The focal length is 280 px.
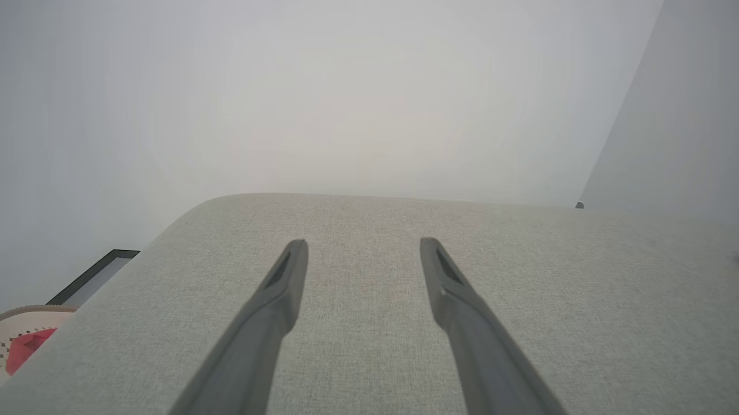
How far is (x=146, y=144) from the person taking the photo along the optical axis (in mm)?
744

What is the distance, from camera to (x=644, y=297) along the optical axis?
11.74 inches

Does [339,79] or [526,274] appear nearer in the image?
[526,274]

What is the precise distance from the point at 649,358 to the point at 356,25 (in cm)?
68.7

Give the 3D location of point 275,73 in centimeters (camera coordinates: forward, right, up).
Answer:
(65.0, -21.8, 28.6)

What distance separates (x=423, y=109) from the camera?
672 millimetres

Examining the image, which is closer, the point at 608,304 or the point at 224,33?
the point at 608,304

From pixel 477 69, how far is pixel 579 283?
50.0 centimetres

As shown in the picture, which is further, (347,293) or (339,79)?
(339,79)

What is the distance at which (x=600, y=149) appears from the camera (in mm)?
698

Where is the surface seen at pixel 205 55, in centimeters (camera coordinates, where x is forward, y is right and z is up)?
(63.8, -37.6, 32.7)

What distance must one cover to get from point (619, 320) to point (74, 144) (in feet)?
3.978

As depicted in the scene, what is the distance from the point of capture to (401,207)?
476mm

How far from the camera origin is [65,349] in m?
0.243

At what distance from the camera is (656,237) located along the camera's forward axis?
1.374ft

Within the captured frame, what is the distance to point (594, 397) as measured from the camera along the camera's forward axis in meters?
0.212

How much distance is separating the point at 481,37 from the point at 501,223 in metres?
0.423
